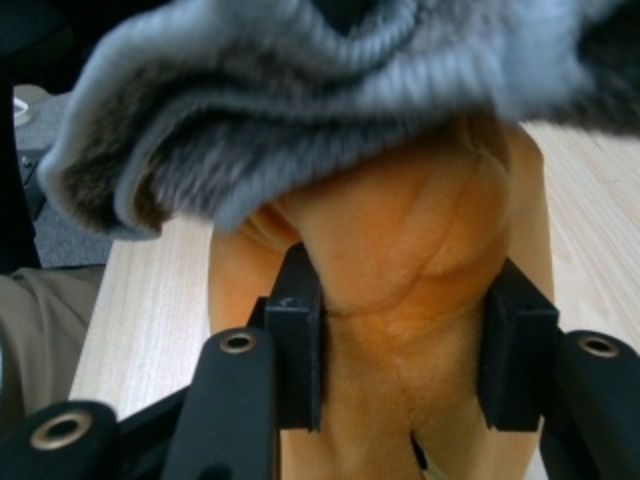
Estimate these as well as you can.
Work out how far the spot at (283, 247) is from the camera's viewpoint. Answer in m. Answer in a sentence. Looking through the camera, the spot at (283, 247) is about 0.098 meters away.
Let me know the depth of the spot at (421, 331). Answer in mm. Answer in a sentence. From where the picture was taken, the spot at (421, 331) is about 77 millimeters away.
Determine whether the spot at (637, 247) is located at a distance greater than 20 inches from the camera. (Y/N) N
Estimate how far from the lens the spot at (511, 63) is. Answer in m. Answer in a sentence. Seen from the camera, the spot at (511, 63) lies at a depth of 0.061 meters.
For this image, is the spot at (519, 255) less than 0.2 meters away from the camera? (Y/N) Y
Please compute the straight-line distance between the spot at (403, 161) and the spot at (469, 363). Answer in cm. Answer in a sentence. The real-world distance between the spot at (403, 161) and the spot at (469, 363) is approximately 4.0 centimeters.
